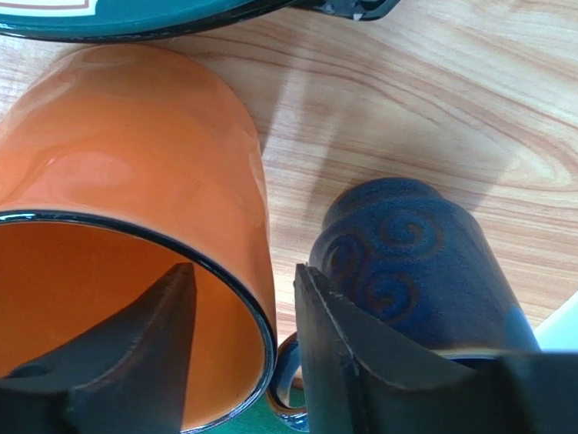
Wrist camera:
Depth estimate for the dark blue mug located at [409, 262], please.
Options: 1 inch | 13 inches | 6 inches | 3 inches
6 inches
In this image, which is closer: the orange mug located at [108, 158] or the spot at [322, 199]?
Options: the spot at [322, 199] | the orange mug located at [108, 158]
the orange mug located at [108, 158]
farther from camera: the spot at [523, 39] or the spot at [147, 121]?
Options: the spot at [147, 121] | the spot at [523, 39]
the spot at [523, 39]
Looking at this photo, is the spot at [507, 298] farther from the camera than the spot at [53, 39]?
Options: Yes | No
Yes
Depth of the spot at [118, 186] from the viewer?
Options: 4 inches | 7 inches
4 inches
